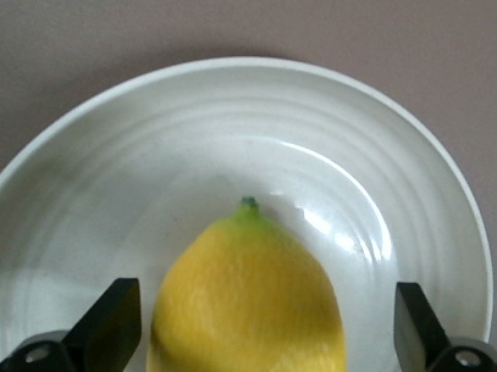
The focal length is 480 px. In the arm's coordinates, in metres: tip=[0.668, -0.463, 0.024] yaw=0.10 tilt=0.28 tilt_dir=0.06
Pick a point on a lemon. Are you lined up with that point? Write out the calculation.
Lemon: at (247, 327)
Where the gripper would land: (268, 308)
Error right in the picture ≈ -0.012 m
Error up in the picture ≈ 0.011 m (measured in the arm's xy plane; from this camera angle, the point appears below the landing spot)
Picture right, in the arm's axes = (cos(yaw), sin(yaw)) = (cos(0.10), sin(0.10)) = (0.995, 0.100)
Picture up, in the arm's axes = (-sin(yaw), cos(yaw)) = (-0.100, 0.995)
Move = error right × picture right + error up × picture up = -0.012 × (0.995, 0.100) + 0.011 × (-0.100, 0.995) = (-0.013, 0.010) m
Goal = tip + move = (0.668, -0.463) + (-0.013, 0.010) = (0.655, -0.453) m
Distance to move = √((-0.013)² + 0.010²) = 0.016 m
Lined up (within 0.02 m)? 0.016 < 0.02, so yes
